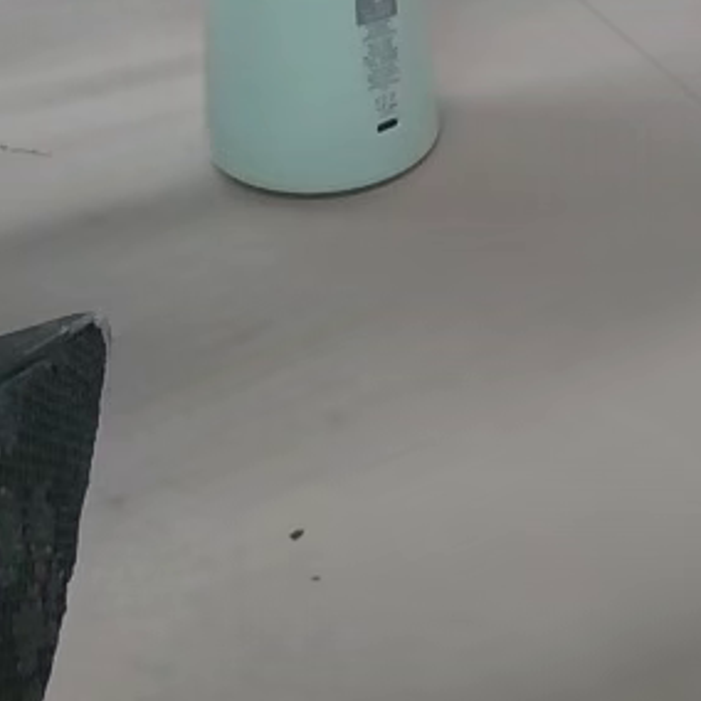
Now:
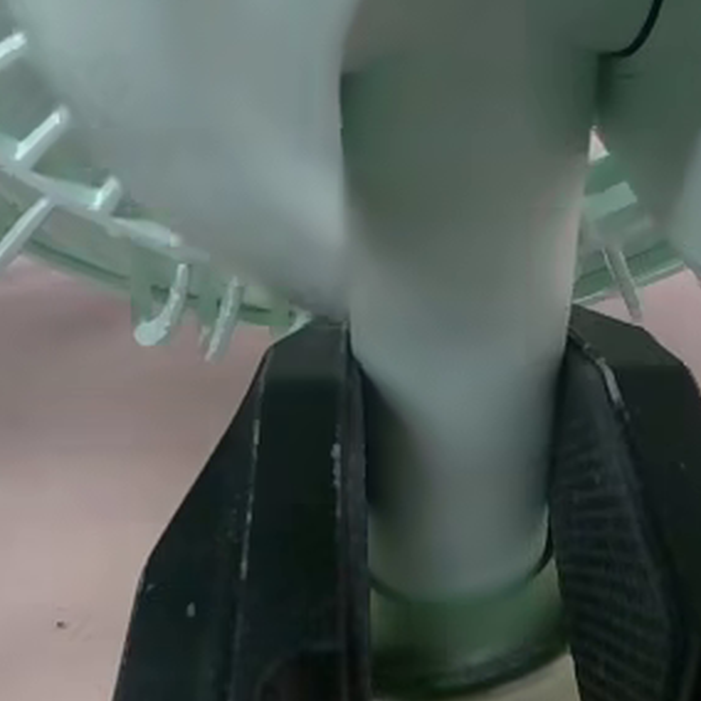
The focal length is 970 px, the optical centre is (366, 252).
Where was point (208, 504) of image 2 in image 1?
on the gripper
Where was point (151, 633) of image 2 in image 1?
on the gripper
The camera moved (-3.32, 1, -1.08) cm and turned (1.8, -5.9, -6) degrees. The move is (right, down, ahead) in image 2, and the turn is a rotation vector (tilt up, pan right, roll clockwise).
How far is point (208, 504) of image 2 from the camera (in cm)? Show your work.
In image 1: it moves with the camera, so can't triangulate
Estimated depth ~ 6.6 cm
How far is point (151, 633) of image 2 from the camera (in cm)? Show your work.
In image 1: it moves with the camera, so can't triangulate
Estimated depth ~ 6.1 cm
